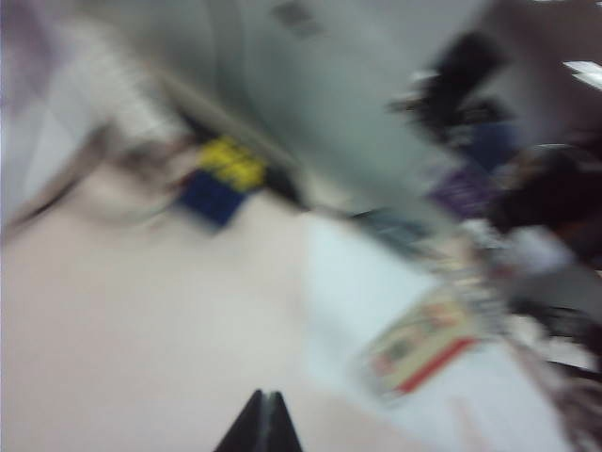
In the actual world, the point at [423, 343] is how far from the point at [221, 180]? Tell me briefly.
Close to 23 centimetres.
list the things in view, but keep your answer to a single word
clutter
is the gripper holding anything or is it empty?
looks empty
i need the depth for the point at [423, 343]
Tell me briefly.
Roughly 37 centimetres from the viewpoint.
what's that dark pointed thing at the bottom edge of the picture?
it looks like the tip of the robot's own gripper.
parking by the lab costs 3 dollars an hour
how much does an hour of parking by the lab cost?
it costs 3 dollars an hour.
